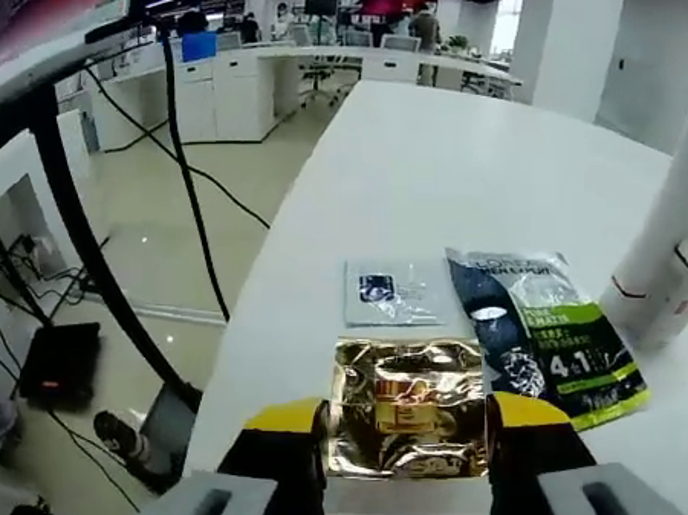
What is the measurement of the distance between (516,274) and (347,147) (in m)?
0.281

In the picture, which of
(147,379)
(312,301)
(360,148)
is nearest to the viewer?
(312,301)

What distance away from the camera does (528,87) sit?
1.913 meters

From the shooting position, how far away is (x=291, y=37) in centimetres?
277.3

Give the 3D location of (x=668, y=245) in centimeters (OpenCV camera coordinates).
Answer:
(20.5, -0.7, 12.8)

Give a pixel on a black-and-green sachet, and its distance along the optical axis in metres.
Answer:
[548, 340], 0.173 metres

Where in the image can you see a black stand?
[81,248]

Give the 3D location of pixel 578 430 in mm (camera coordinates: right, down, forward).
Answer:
(125, 99, 125)

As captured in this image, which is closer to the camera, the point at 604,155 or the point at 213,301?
the point at 604,155

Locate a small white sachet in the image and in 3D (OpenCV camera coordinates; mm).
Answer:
[390, 294], at (31, 25, 213)

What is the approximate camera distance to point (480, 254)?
0.804 ft

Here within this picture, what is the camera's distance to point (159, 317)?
1.078 meters

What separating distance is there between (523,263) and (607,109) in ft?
10.692

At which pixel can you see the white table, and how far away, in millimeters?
[479, 155], 423 millimeters

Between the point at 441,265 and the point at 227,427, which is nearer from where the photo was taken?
the point at 227,427

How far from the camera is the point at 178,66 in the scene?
6.193 feet

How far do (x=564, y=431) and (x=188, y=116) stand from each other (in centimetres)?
270.1

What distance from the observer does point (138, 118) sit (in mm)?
2352

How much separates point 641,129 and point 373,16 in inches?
128.75

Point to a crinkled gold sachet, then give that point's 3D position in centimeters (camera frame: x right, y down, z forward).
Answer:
(407, 404), at (2.2, 5.4, 10.9)

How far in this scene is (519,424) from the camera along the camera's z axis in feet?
0.243

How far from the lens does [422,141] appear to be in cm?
45.1
